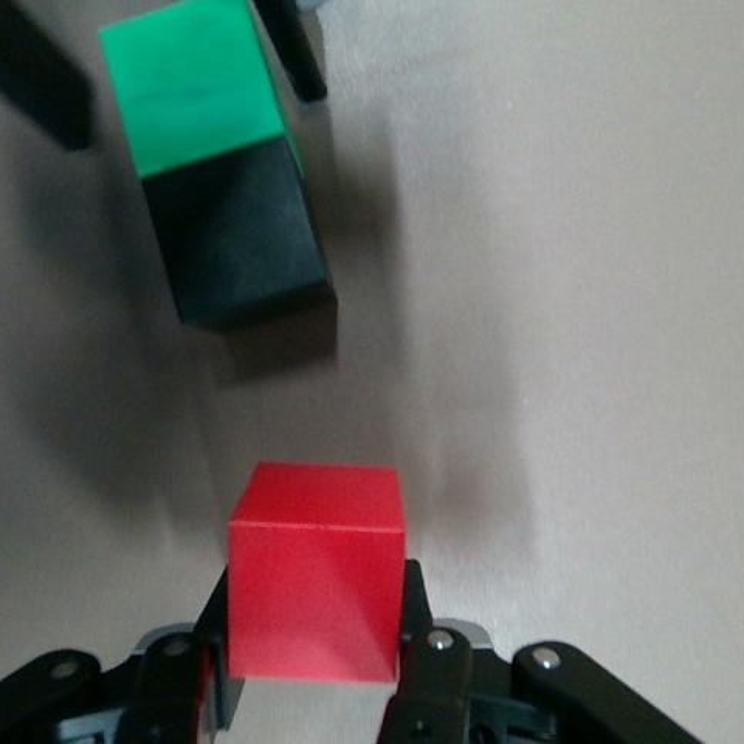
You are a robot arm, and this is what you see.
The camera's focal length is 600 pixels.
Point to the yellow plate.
can't see any yellow plate
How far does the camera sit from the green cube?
~5.1 inches
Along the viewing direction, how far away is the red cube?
~4.6 inches
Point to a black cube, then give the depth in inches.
(237, 231), 5.2 inches
